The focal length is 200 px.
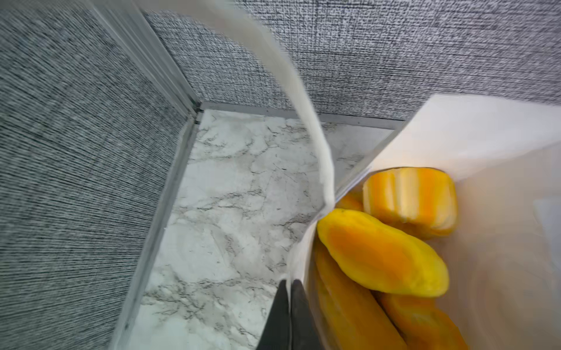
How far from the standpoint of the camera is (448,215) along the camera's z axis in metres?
0.163

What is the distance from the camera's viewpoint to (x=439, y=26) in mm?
258

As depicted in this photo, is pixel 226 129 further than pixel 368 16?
Yes

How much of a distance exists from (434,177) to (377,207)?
0.054 meters

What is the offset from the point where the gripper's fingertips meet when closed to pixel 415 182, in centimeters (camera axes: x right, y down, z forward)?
(10.8, -4.8, 7.0)

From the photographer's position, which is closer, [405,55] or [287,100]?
[405,55]

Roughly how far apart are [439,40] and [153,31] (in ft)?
1.413

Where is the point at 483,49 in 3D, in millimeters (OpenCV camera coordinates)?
(273, -170, 273)

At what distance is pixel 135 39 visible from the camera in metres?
0.321

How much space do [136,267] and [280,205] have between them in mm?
317

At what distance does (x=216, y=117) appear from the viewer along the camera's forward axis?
427mm

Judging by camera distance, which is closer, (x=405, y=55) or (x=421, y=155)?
(x=421, y=155)

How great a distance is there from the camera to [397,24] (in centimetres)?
26.4

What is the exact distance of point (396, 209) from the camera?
0.524ft

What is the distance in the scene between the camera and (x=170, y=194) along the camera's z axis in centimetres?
40.9

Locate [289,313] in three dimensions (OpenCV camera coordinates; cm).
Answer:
(0.1, 4.5, 7.1)

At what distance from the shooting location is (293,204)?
0.360 meters

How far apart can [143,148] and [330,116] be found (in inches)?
14.92

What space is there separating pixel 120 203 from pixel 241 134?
0.245m

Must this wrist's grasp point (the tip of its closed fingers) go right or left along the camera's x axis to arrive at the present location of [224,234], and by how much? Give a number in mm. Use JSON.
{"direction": "left", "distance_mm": 111}

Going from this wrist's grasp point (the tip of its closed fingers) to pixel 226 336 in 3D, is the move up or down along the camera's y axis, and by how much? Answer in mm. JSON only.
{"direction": "down", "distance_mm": 177}

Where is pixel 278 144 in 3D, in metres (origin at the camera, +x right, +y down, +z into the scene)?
(-0.018, -0.065, 0.398)

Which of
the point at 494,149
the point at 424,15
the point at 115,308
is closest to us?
the point at 494,149

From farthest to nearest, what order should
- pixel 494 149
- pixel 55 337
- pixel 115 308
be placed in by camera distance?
1. pixel 115 308
2. pixel 55 337
3. pixel 494 149

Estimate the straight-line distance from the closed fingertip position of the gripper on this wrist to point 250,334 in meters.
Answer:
0.277

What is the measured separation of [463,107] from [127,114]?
44.3cm

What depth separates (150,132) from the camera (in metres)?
0.386
